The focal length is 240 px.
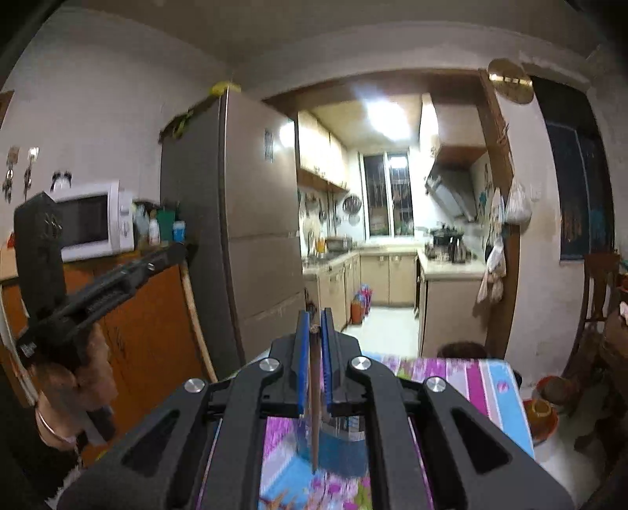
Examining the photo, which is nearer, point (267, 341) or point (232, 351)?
point (232, 351)

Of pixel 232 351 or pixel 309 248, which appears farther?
pixel 309 248

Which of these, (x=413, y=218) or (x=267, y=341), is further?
(x=413, y=218)

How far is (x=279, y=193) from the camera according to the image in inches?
47.90

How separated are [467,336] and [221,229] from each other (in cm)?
175.4

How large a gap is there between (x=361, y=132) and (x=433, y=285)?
222.5 cm

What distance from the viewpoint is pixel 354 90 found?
135.6 centimetres

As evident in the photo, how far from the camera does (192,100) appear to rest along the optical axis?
49.75 inches

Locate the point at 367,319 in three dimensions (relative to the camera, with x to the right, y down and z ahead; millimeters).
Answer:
(641, 730, 2847)

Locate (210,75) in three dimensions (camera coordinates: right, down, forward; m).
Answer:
(-0.825, -1.448, 1.338)

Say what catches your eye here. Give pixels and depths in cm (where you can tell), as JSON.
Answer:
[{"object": "blurred blue container", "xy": [337, 443], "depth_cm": 27.1}, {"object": "brown pot", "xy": [542, 411]}, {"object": "grey fridge", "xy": [255, 219], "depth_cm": 105.7}, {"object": "orange cabinet", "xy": [149, 325], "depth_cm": 79.1}, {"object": "tablecloth", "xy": [482, 385], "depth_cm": 44.2}, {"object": "white microwave", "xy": [98, 219]}]

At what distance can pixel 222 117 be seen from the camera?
2.825 feet

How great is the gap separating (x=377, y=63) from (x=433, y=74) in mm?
374

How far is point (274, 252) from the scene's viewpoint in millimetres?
1187

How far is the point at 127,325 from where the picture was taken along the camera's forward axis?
0.693m

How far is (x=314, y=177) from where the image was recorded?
238.5 cm

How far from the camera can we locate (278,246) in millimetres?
1217

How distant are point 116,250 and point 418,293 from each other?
9.338 feet
